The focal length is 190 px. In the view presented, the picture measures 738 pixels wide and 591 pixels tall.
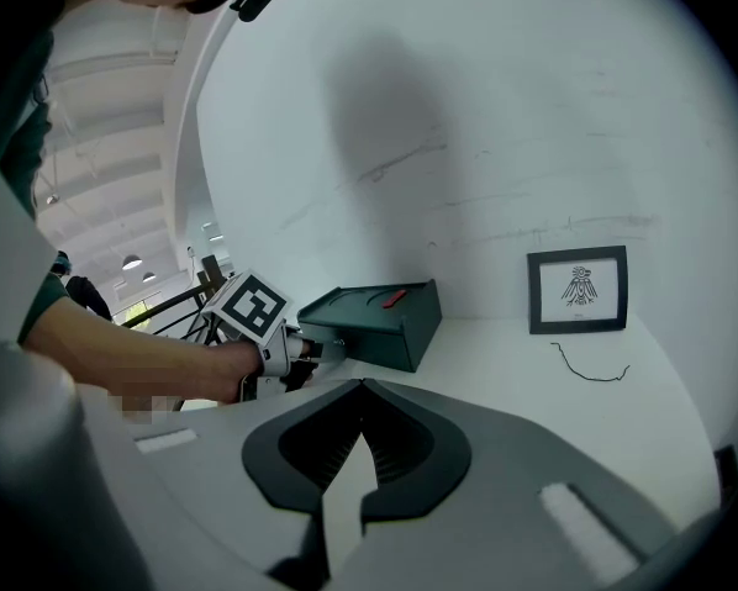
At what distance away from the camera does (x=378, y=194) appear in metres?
0.299

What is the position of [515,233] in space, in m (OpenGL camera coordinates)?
(0.202, 0.084, -0.212)

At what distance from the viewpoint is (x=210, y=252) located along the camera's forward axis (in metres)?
3.338

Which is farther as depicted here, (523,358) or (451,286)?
(451,286)

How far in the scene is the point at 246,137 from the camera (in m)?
0.414

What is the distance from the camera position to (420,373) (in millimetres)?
235

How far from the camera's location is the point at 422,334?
0.845ft

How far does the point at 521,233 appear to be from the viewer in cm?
20.7

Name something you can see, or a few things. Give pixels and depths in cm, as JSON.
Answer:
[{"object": "box", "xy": [383, 318], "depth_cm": 26.2}]

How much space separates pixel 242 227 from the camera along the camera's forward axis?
631 millimetres

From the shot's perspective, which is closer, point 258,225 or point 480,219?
point 480,219

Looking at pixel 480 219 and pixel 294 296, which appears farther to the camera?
pixel 294 296

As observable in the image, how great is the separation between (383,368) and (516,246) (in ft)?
0.851

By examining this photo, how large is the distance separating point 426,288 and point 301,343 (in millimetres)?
196

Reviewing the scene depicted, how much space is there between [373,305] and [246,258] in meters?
0.692

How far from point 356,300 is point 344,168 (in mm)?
255

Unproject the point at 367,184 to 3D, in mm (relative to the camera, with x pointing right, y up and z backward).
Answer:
(-3, 197, -301)

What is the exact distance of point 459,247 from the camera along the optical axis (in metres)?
0.265
